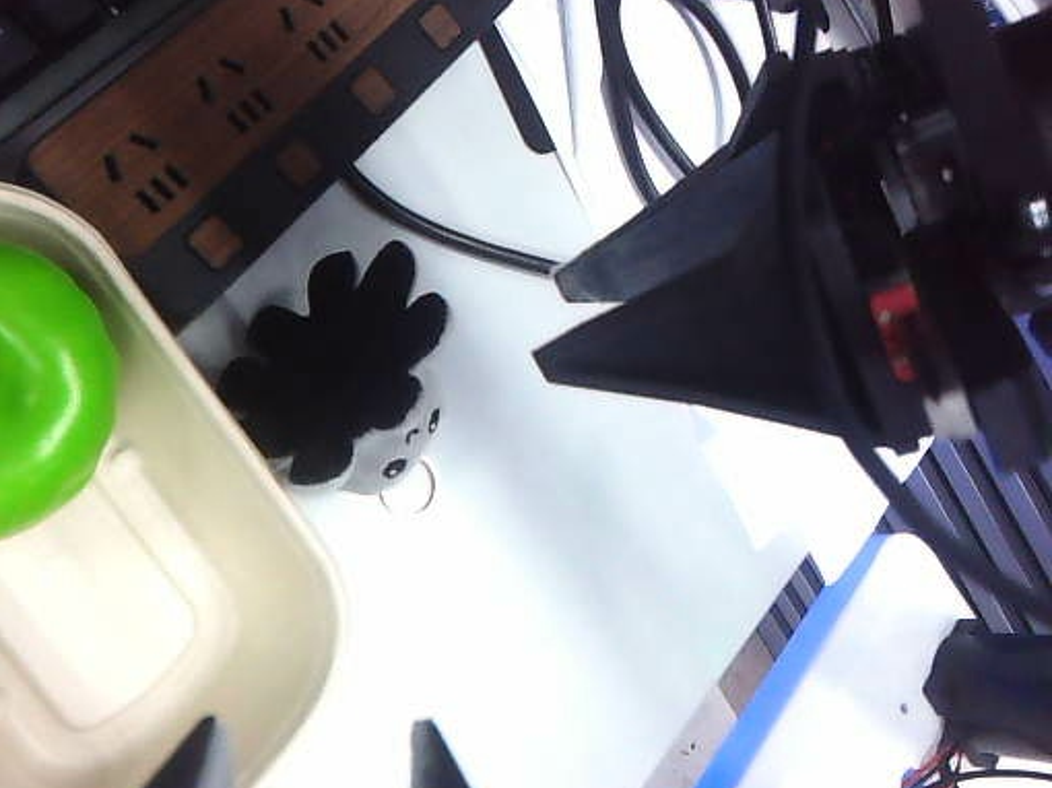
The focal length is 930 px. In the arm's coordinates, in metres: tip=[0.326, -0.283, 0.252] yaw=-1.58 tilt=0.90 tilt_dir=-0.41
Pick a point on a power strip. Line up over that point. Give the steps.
Power strip: at (229, 128)
Going straight down, the gripper lands at: (49, 668)
Error right in the picture ≈ 0.027 m
Error up in the picture ≈ 0.169 m
Picture right, in the arm's axes = (cos(yaw), sin(yaw)) = (cos(-1.58), sin(-1.58)) = (-0.009, -1.000)
Picture up, in the arm's axes = (-sin(yaw), cos(yaw)) = (1.000, -0.009)
Move = error right × picture right + error up × picture up = 0.027 × (-0.009, -1.000) + 0.169 × (1.000, -0.009) = (0.169, -0.029) m
New position = tip + move = (0.326, -0.283) + (0.169, -0.029) = (0.495, -0.312) m
Length of the move = √(0.169² + (-0.029)²) = 0.171 m
Lined up before moving (within 0.02 m)? 0.171 ≥ 0.02, so no
